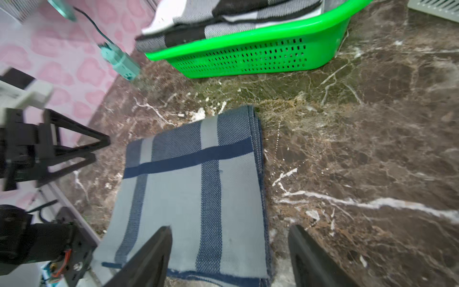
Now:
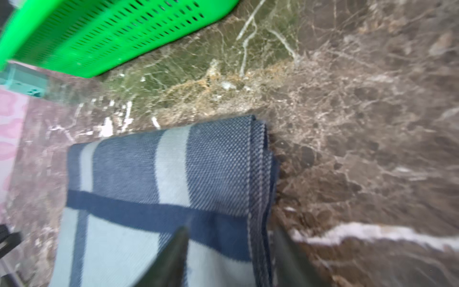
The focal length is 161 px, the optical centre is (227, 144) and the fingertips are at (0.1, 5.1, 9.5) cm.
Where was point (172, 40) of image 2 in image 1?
[270, 72]
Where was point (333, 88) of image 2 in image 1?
[383, 125]
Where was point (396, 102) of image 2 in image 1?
[420, 139]
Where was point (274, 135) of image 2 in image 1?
[341, 143]
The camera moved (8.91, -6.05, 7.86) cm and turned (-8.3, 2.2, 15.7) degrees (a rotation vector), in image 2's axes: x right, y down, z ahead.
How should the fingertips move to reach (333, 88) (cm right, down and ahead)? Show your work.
Match in image 1: (383, 125)
Lens distortion: small
With the camera's turn undone = (383, 125) rotated by (8.3, -2.2, -15.7) degrees = (364, 60)
Parallax in x = 364 - 333 = 31 px
Pixels from centre = 364 - 227 = 137 px
Depth = (focal length * move right - pixels from centre * move ahead) / parallax = (161 * 8.91 - 137 * 7.86) / 31 = (1434.51 - 1076.82) / 31 = 357.69 / 31 = 11.5 cm
Right of the camera ≈ 7.5 cm
Down from the camera ≈ -3.8 cm
From the fingertips = (right, down, depth) - fingertips = (7.5, -3.8, 11.5) - (0.1, 5.1, 9.5) = (7.4, -8.9, 2.0) cm
Is that point where the fingertips would close? no
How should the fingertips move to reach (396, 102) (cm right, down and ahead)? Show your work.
Match in image 1: (420, 139)
Lens distortion: small
With the camera's turn undone = (420, 139) rotated by (8.3, -2.2, -15.7) degrees = (401, 65)
Parallax in y = 65 - 102 = -37 px
Pixels from centre = 65 - 144 = -79 px
Depth = (focal length * move down - pixels from centre * move ahead) / parallax = (161 * (-6.05) - (-79) * 7.86) / (-37) = (-974.05 - (-620.94)) / (-37) = -353.11 / (-37) = 9.5 cm
Right of the camera ≈ 10.0 cm
Down from the camera ≈ -2.3 cm
From the fingertips = (right, down, depth) - fingertips = (10.0, -2.3, 9.5) - (0.1, 5.1, 9.5) = (9.9, -7.4, 0.0) cm
Is that point where the fingertips would close? no
